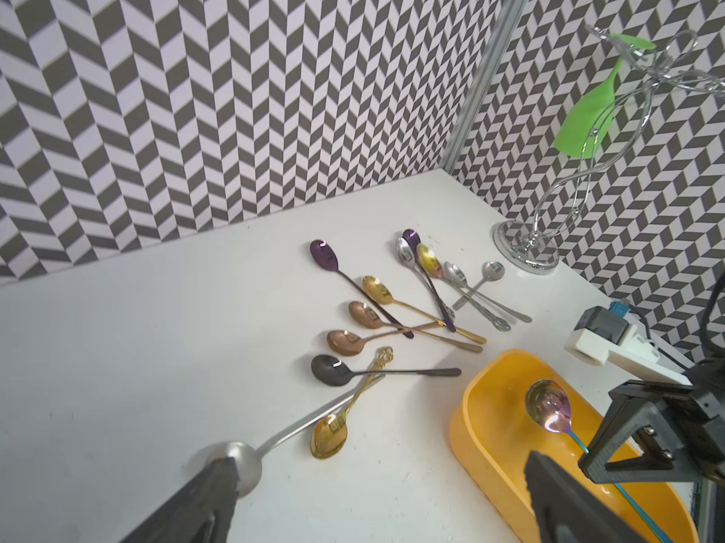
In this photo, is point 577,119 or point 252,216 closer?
point 252,216

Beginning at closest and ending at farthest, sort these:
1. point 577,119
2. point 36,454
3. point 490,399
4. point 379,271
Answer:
point 36,454 < point 490,399 < point 379,271 < point 577,119

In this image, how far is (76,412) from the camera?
0.286 metres

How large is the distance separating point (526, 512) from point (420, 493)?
0.100 m

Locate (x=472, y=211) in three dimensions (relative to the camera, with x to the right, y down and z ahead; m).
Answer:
(0.267, -0.134, 0.748)

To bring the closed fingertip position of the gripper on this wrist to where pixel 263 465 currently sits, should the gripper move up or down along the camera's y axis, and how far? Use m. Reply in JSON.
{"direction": "down", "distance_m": 0.126}

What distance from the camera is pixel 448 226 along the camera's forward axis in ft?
2.237

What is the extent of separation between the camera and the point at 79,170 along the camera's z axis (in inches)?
13.58

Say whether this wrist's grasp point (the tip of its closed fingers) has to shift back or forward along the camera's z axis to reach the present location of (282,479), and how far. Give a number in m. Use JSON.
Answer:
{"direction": "forward", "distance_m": 0.196}

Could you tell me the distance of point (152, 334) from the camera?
35.7 cm

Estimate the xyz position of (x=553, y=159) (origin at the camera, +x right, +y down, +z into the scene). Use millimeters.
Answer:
(426, -234, 693)

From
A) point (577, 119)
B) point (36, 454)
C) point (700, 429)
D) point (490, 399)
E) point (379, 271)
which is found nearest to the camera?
point (700, 429)

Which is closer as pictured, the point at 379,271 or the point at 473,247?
the point at 379,271

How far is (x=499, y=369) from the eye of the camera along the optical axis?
0.384 meters

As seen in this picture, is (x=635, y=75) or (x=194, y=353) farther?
(x=635, y=75)

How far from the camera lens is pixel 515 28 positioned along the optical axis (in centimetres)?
68.0

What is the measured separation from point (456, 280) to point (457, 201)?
0.957 feet

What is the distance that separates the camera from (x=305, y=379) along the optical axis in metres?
0.362

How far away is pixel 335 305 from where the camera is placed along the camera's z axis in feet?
1.485

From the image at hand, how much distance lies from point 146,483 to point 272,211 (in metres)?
0.410

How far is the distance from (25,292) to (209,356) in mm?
230

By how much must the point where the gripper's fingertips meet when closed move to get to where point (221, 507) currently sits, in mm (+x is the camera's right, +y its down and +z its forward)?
(-38, 4, -14)

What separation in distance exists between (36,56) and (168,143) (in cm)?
12.2

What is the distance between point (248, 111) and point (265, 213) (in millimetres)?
166

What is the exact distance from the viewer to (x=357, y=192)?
692mm

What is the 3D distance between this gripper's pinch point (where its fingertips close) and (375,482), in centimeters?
26.3

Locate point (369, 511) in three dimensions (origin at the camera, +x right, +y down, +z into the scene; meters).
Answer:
(0.006, 0.223, 0.289)
